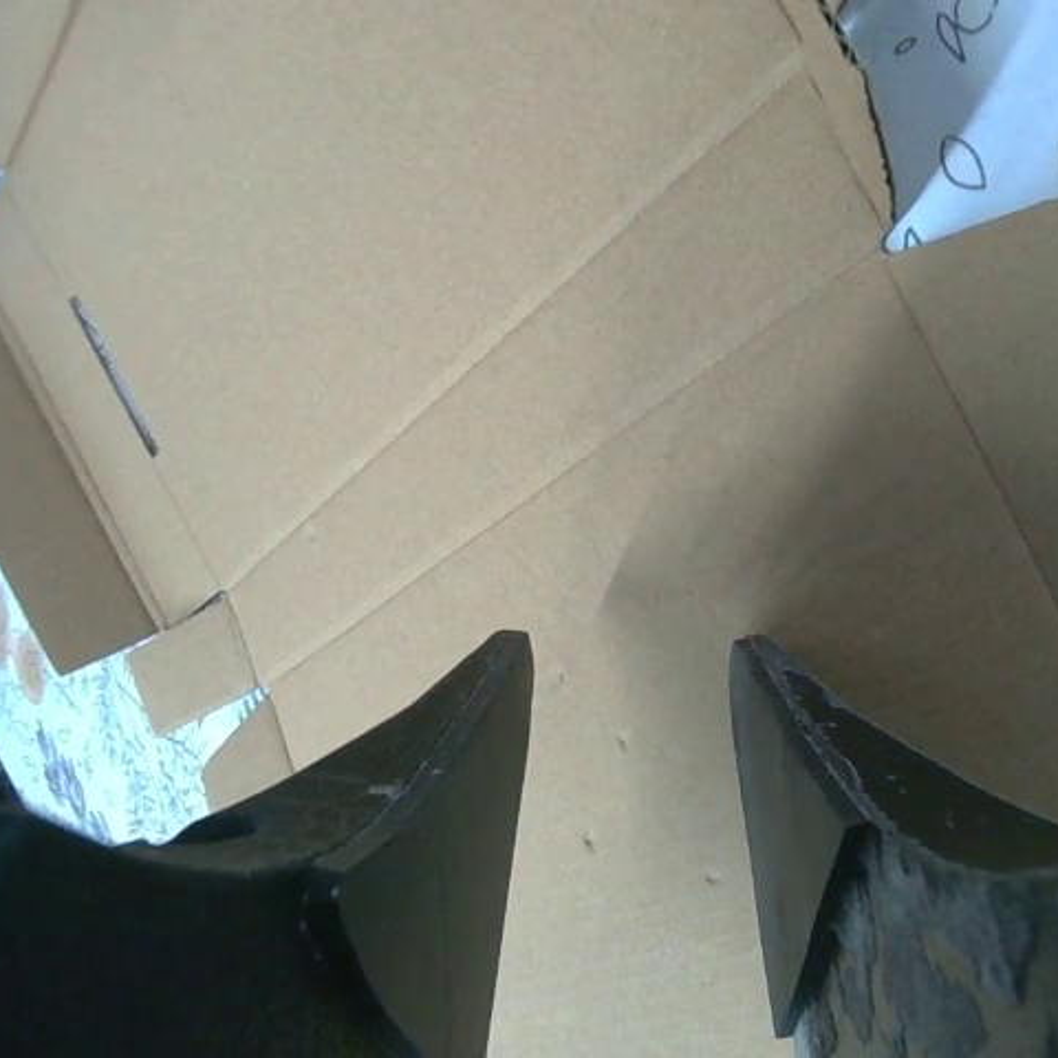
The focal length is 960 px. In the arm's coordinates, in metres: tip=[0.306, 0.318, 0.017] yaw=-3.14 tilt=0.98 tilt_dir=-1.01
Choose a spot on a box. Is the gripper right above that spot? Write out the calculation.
Box: at (424, 347)
Spot straight below the gripper: (683, 643)
Gap right in the image ≈ -0.059 m
Gap up in the image ≈ 0.053 m
Image right, in the arm's axes = (cos(yaw), sin(yaw)) = (cos(-3.14), sin(-3.14)) = (-1.000, -0.002)
Image up, in the arm's axes = (-sin(yaw), cos(yaw)) = (0.002, -1.000)
Move = gap right × image right + gap up × image up = -0.059 × (-1.000, -0.002) + 0.053 × (0.002, -1.000) = (0.059, -0.053) m
Goal = tip + move = (0.306, 0.318) + (0.059, -0.053) = (0.365, 0.265) m
Distance to move = √(0.059² + (-0.053)²) = 0.079 m
Lined up (within 0.02 m)? 0.079 ≥ 0.02, so no
